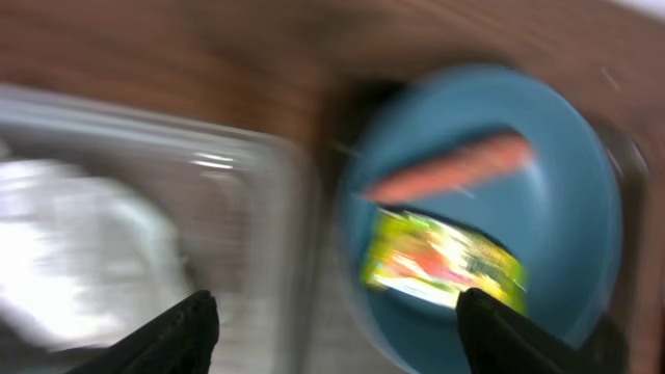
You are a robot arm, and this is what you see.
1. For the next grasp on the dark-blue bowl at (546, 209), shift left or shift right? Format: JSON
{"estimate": "right"}
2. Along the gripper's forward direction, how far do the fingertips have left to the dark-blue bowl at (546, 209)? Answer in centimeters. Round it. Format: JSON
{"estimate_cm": 16}
